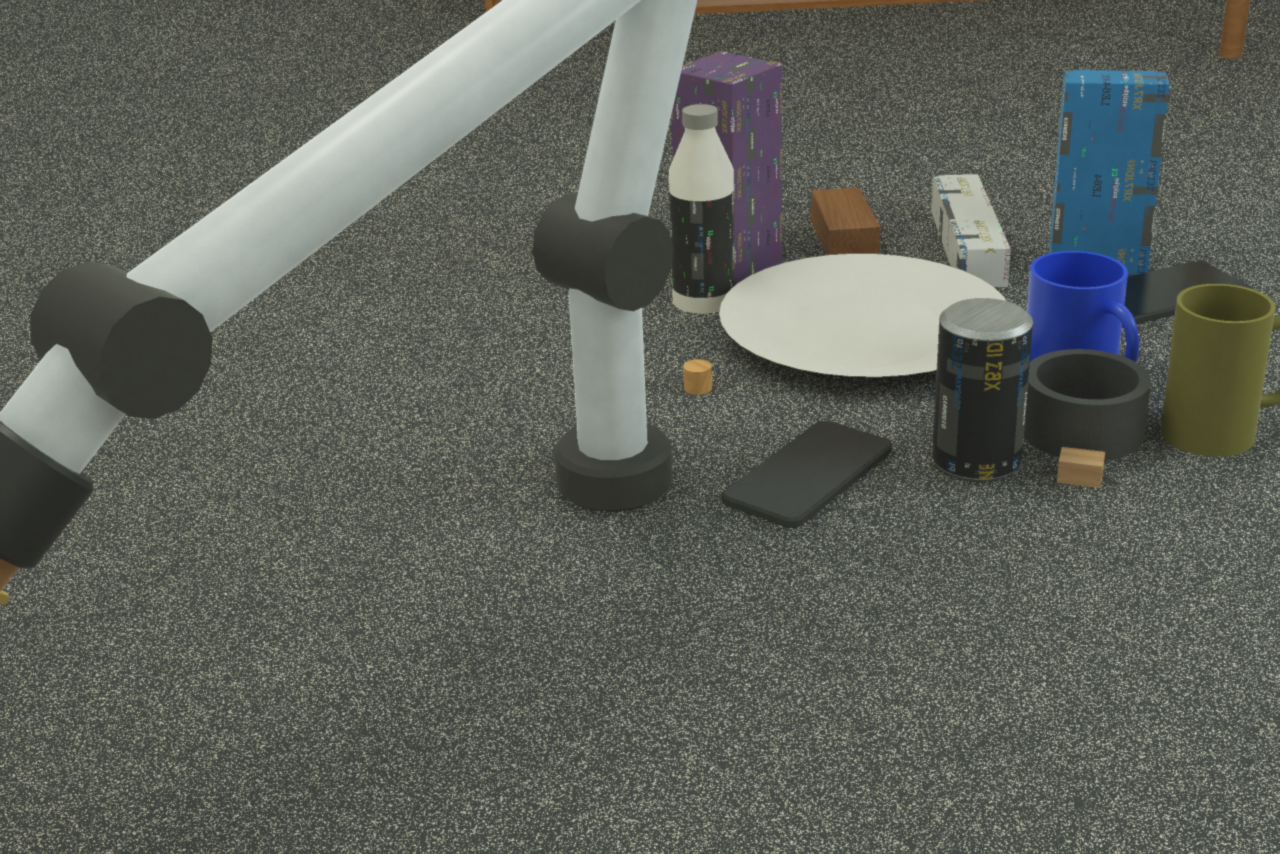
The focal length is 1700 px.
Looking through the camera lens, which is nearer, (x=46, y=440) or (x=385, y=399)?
(x=46, y=440)

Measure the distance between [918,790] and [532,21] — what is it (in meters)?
0.51

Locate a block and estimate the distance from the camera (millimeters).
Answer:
(844, 222), 1615 millimeters

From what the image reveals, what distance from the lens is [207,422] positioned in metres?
1.38

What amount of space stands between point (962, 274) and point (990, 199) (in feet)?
0.81

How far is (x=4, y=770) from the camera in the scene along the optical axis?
3.299 feet

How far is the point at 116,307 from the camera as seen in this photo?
868mm

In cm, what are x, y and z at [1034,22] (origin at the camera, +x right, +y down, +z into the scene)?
(53.4, -54.7, 230.4)

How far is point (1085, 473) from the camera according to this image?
123.7cm

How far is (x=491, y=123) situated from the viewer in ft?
6.62

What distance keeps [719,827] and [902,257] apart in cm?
75.7

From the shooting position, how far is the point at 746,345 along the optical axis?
1418mm

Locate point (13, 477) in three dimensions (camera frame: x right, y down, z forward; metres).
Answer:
(-0.316, 0.025, 0.859)

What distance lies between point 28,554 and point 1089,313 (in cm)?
82.1

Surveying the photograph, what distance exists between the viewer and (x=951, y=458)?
1.25 metres

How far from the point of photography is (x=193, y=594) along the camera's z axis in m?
1.16

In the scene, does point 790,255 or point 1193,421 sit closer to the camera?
point 1193,421
